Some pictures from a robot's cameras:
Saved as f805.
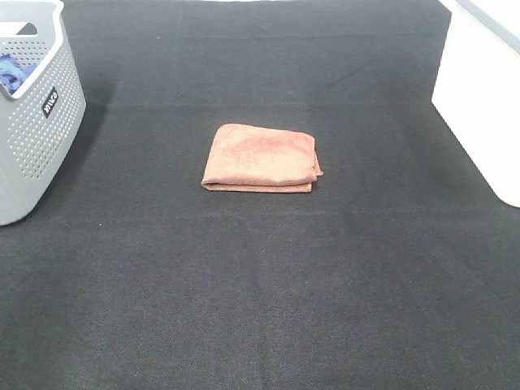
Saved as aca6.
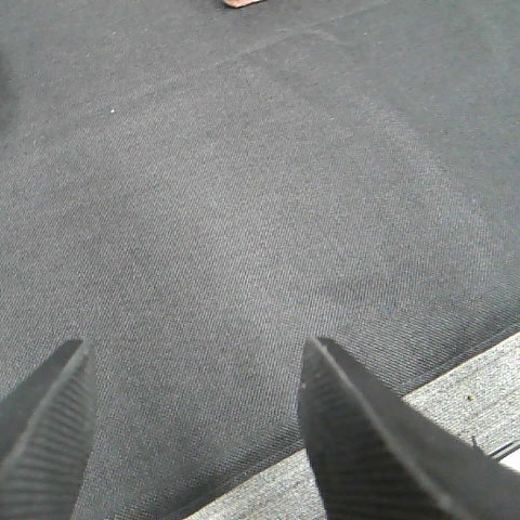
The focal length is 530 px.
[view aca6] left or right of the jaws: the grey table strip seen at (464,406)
right
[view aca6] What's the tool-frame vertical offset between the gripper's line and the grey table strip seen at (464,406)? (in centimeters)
down: 13.7
